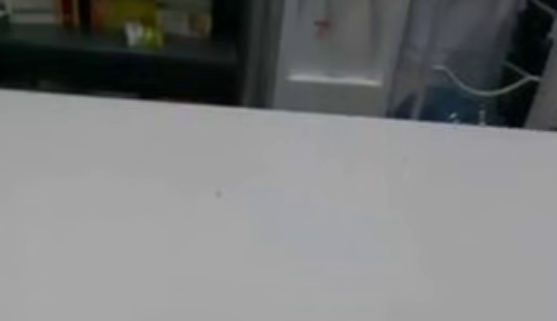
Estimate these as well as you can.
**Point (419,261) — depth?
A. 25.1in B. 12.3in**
B

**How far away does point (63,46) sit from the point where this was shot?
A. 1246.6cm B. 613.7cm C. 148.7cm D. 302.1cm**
C

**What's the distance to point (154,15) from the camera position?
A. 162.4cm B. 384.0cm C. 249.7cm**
A

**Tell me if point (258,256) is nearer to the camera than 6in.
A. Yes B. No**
B

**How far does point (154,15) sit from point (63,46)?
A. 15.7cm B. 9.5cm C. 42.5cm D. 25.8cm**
D

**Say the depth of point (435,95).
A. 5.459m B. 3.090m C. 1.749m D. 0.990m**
C

